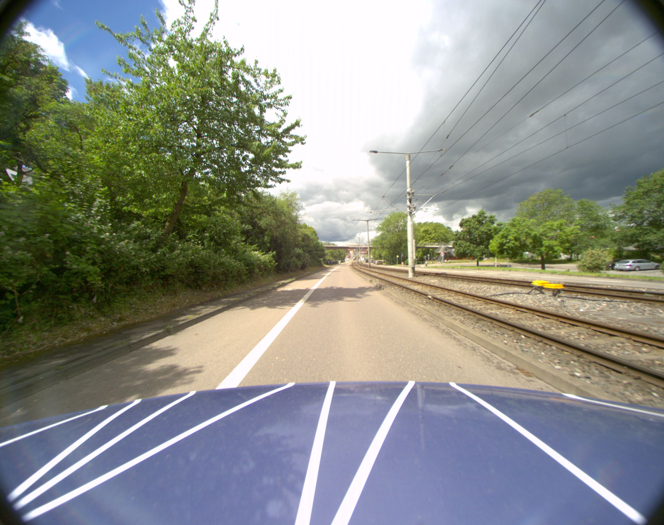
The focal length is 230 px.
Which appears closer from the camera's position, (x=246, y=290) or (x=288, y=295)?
(x=288, y=295)

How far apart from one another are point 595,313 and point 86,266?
12.9 meters

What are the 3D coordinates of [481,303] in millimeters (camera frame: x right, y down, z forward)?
(5279, 1363, 8293)

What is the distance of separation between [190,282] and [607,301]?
1480 centimetres

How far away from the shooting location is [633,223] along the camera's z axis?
32.0 meters

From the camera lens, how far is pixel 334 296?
11.5 metres

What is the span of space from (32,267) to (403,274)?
22.5 metres

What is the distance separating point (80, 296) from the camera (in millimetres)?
5356

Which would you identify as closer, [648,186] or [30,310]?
[30,310]

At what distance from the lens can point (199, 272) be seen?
32.1 feet

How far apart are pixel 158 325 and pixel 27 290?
2.43 m

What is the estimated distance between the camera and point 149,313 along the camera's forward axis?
695cm

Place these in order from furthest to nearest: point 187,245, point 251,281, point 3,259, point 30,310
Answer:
point 251,281
point 187,245
point 30,310
point 3,259

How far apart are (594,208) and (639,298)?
183ft

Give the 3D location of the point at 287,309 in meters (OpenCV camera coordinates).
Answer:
(-1.72, 1.63, 8.66)

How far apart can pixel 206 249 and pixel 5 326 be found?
7.46 m

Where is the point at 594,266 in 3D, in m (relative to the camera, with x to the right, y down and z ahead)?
(27.60, 0.20, 24.66)

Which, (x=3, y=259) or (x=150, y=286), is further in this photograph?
(x=150, y=286)

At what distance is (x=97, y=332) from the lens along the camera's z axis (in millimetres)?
5328

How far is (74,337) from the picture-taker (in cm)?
491

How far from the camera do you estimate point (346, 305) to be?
29.9ft

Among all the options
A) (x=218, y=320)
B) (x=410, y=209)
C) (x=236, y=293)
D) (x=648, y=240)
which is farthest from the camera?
(x=648, y=240)

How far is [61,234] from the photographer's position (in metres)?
4.59
